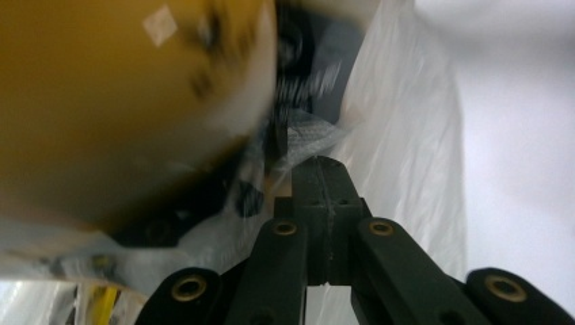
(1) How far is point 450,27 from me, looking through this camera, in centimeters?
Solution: 23.9 centimeters
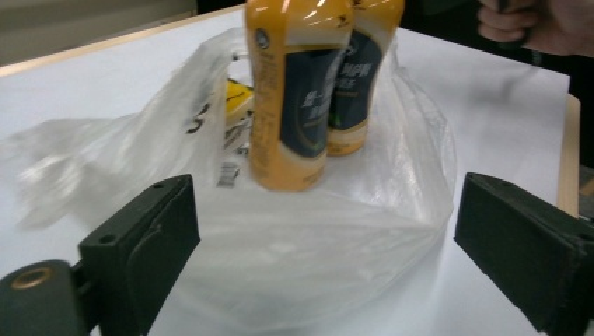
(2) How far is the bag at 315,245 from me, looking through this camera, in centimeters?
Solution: 20.0 centimeters
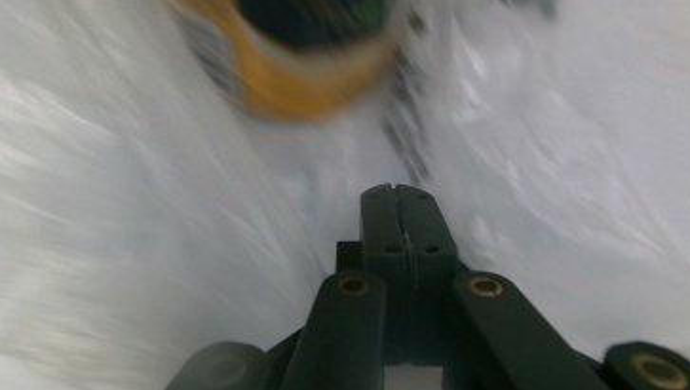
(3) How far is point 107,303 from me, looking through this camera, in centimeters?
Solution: 11.1 centimeters
